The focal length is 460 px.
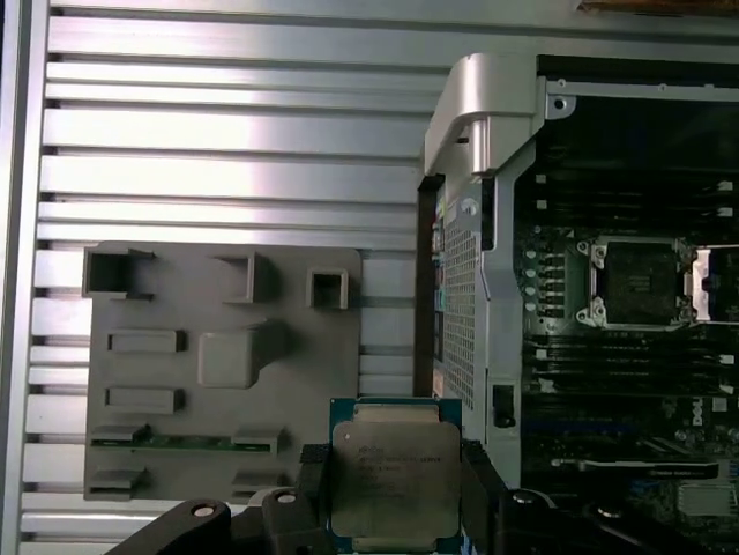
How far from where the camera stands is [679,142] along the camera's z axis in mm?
302

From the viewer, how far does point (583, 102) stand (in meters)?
0.23

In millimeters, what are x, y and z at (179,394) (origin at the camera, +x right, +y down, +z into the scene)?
(-152, 91, 369)

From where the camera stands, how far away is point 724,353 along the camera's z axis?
363 mm

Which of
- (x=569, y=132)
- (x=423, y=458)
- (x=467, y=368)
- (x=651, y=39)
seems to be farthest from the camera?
(x=651, y=39)

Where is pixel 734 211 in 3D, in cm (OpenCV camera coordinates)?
(29.0, -5.6, 35.7)

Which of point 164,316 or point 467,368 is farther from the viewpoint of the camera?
point 164,316

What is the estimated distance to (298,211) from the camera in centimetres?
38.6

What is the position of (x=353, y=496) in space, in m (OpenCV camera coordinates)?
(-0.004, 0.070, 0.150)

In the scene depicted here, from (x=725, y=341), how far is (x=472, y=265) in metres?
0.27

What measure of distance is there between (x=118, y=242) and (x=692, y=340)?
1.562ft

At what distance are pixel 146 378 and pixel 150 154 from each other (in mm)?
187

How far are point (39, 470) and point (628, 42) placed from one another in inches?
24.39

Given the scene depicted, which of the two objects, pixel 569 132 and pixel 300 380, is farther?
pixel 300 380

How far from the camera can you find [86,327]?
378 mm

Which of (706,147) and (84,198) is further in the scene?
(84,198)

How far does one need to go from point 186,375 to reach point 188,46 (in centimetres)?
27.7

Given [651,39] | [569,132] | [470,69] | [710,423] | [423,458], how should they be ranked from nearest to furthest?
[423,458] → [470,69] → [569,132] → [710,423] → [651,39]

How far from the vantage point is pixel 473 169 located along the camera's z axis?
0.23 metres

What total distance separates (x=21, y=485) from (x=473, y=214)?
16.44 inches

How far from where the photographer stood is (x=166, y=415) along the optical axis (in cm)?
37.0

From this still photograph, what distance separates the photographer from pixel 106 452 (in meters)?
0.37

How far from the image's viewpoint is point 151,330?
37.0 centimetres
